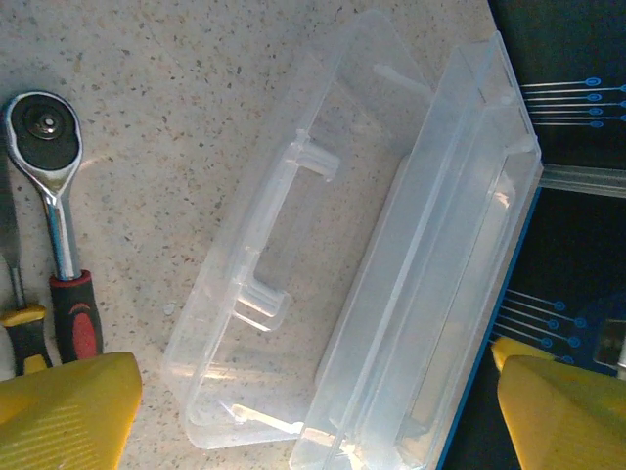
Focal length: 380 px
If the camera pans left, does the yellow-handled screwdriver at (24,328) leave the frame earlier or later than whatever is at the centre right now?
Later.
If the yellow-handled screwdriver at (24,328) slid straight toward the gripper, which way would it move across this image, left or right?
Right.
